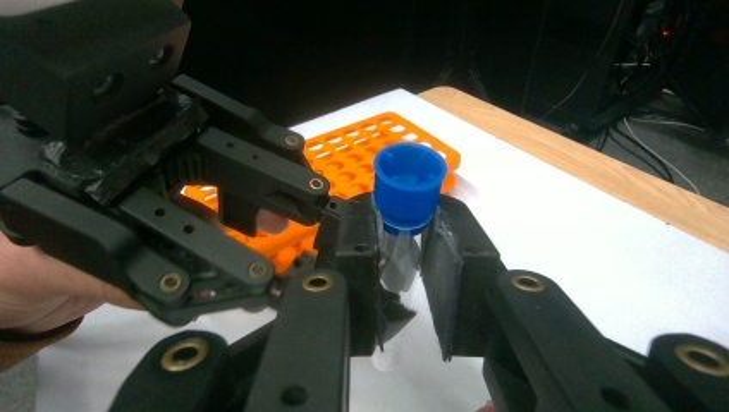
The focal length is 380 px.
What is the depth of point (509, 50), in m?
1.444
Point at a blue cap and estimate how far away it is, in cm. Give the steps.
Pixel: (411, 167)
Edge pixels: (407, 231), (411, 144)
Size in the image = sqrt((411 - 407)**2 + (231 - 144)**2) = 87 px
True size ~ 1.8 cm
Depth = focal length * true size / size in the image = 380 * 1.8 / 87 = 7.9 cm
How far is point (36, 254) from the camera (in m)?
0.118
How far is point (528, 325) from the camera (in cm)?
5.5
